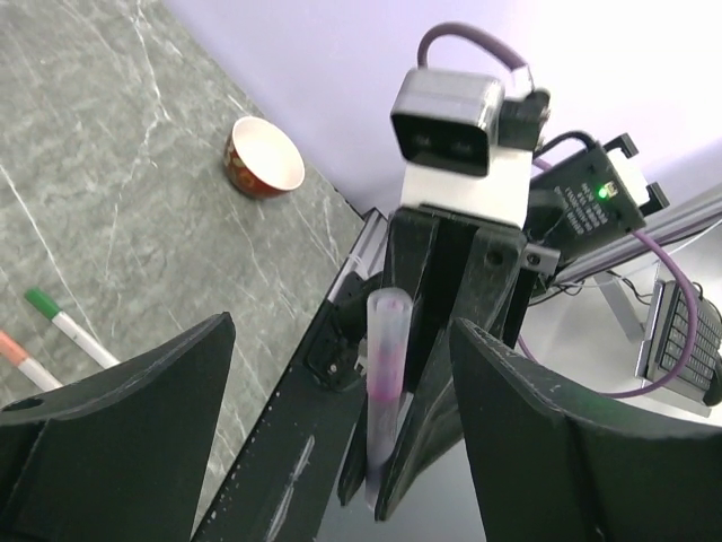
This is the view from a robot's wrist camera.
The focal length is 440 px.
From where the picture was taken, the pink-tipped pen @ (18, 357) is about thirty-five centimetres away.
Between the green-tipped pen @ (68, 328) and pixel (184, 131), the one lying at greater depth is pixel (184, 131).
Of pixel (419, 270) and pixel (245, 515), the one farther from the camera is pixel (245, 515).
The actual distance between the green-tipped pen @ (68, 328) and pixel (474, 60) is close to sixty-two centimetres.
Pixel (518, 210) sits nineteen centimetres from the camera.
